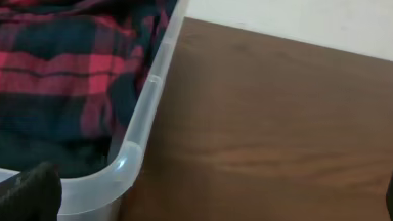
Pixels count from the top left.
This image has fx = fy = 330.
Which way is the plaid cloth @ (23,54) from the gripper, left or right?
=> left
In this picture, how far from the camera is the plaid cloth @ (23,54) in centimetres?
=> 20 centimetres
